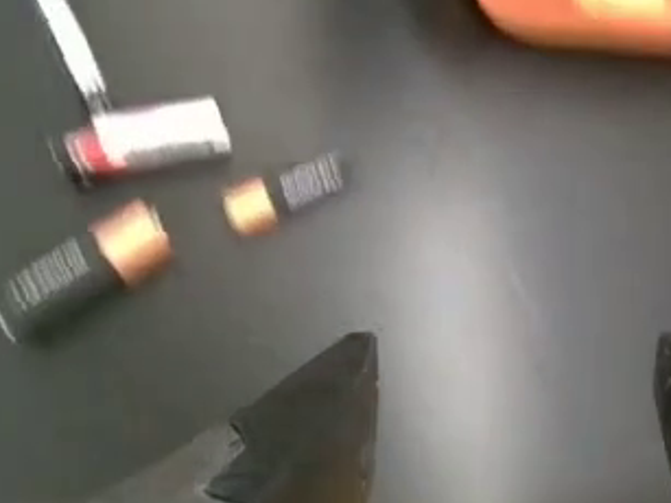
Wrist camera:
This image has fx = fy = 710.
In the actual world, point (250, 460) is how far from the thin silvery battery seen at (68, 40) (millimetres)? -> 202mm
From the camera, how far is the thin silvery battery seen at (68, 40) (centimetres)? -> 23.6cm
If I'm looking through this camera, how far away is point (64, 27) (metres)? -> 0.237m
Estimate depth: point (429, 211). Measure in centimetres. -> 24.0cm
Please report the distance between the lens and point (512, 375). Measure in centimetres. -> 23.0cm
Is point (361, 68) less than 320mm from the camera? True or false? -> true
